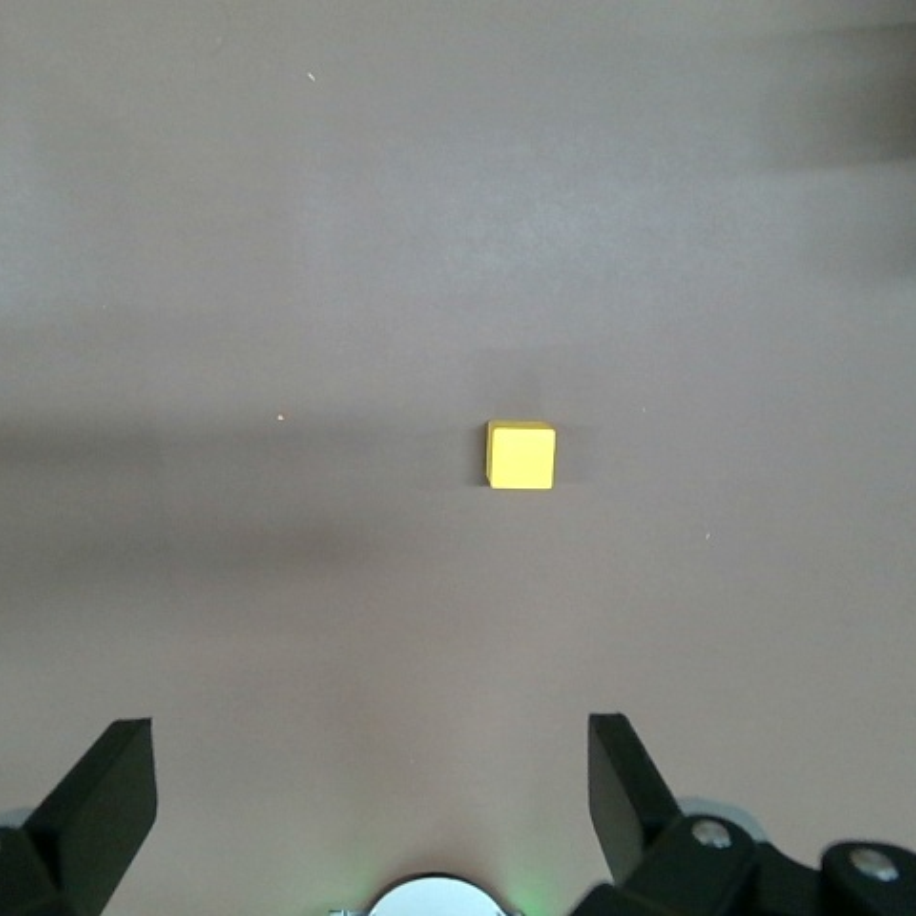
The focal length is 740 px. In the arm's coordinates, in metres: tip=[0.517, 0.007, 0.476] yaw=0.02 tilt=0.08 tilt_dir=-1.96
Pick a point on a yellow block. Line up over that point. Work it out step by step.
Yellow block: pixel (520, 443)
Going straight down, the gripper lands at: (419, 425)
Gap right in the image ≈ 0.081 m
Gap up in the image ≈ -0.009 m
Image right, in the arm's axes = (cos(yaw), sin(yaw)) = (cos(0.02), sin(0.02)) = (1.000, 0.020)
Image up, in the arm's axes = (-sin(yaw), cos(yaw)) = (-0.020, 1.000)
Move = gap right × image right + gap up × image up = 0.081 × (1.000, 0.020) + (-0.009) × (-0.020, 1.000) = (0.081, -0.007) m
Goal = tip + move = (0.517, 0.007) + (0.081, -0.007) = (0.598, 0.000) m
Distance to move = √(0.081² + (-0.007)²) = 0.081 m
Lined up to begin with (within 0.02 m)? 0.081 ≥ 0.02, so no
